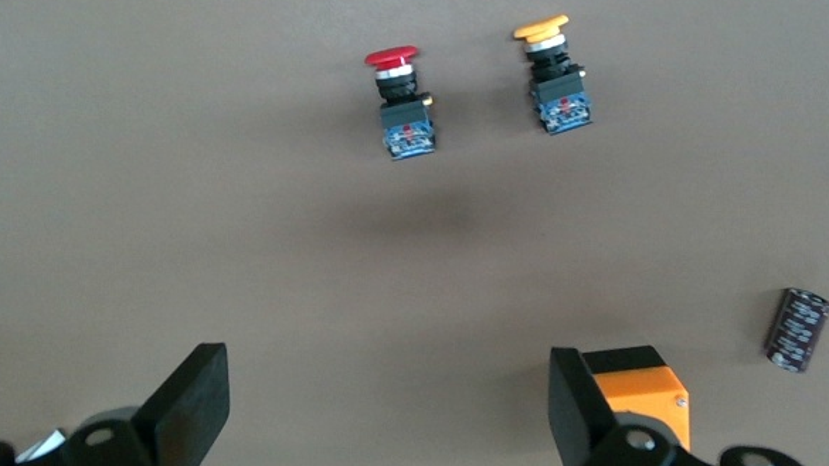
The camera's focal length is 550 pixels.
(1) The orange-capped button at pixel (556, 82) is where the red-capped button at pixel (398, 112) has to end up. Which way does it move, left or right?
Solution: right
(2) If the goal is clearance from the black cylinder, is the correct sideways move for the gripper right or left?
Solution: left
(3) To get to the red-capped button at pixel (398, 112), must the orange block at pixel (639, 388) move right or left in the picture?
Solution: left
(4) The red-capped button at pixel (398, 112) stays where it is. Does the orange block at pixel (639, 388) need to move up or down in the image to get there?
Solution: up
